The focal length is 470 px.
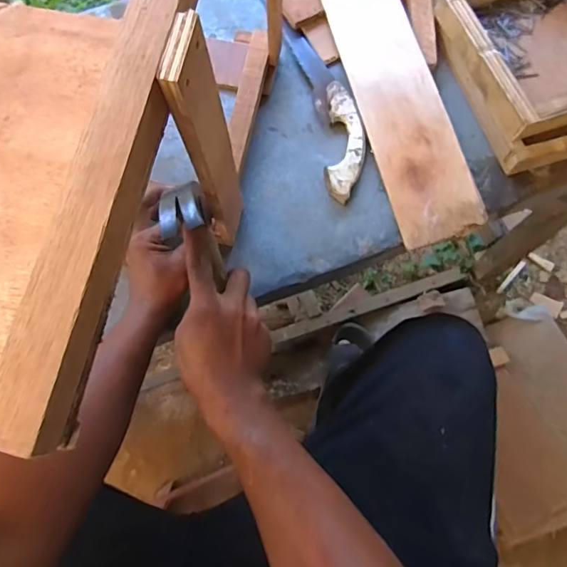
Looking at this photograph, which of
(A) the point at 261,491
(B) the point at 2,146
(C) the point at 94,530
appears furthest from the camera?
(C) the point at 94,530

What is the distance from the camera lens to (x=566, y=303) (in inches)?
45.60

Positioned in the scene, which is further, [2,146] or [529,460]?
[529,460]

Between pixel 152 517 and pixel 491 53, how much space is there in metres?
0.657

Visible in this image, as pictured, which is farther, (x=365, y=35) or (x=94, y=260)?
(x=365, y=35)

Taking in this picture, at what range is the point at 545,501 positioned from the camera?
101.3 centimetres

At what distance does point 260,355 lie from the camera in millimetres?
433

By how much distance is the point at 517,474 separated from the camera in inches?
40.77

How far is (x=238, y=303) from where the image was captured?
43.1 cm

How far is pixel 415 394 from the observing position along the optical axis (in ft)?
1.820

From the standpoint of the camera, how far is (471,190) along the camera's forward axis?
0.575m

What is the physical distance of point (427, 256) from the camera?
1.166 m

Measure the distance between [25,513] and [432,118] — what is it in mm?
591

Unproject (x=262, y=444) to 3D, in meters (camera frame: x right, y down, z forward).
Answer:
(-0.019, 0.130, 0.401)

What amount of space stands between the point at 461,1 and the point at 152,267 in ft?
1.728

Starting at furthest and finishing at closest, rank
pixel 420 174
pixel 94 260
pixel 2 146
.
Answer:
pixel 420 174, pixel 2 146, pixel 94 260

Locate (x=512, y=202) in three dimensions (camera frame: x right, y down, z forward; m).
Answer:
(0.286, -0.105, 0.602)

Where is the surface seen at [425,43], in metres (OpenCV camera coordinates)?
(0.195, -0.332, 0.629)

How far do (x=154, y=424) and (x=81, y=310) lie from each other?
90.9 centimetres

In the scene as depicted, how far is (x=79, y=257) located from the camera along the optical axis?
0.225m

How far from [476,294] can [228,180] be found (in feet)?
2.855

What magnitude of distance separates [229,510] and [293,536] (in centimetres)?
13.9

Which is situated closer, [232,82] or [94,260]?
[94,260]
